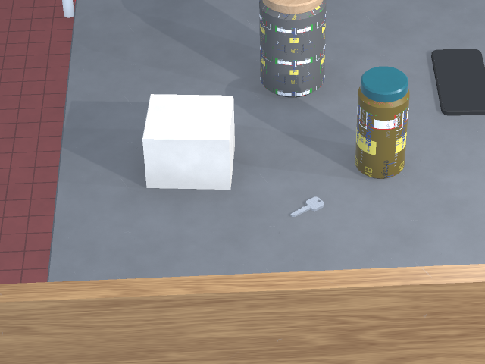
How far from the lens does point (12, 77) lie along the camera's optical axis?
3.427 m

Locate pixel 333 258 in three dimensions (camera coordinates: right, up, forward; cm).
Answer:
(10.5, -8.9, 156.2)

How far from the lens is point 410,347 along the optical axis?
109.6 centimetres

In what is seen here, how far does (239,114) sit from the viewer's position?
5.827 ft

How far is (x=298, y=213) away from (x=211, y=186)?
0.384ft

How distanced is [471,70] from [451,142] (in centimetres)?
15.1

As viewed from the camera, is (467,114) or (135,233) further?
(467,114)

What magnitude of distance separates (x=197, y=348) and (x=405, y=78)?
24.41 inches

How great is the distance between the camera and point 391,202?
64.37 inches

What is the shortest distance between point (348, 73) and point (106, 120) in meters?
0.337

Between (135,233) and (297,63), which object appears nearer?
(135,233)

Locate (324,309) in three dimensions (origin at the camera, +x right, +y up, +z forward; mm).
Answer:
(65, -100, 1063)

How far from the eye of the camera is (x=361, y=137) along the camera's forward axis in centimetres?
163.9

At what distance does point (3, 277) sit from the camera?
9.426 feet

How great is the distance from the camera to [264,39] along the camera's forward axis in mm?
1761

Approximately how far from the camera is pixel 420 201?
1.636 metres

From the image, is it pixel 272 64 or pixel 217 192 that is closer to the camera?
pixel 217 192
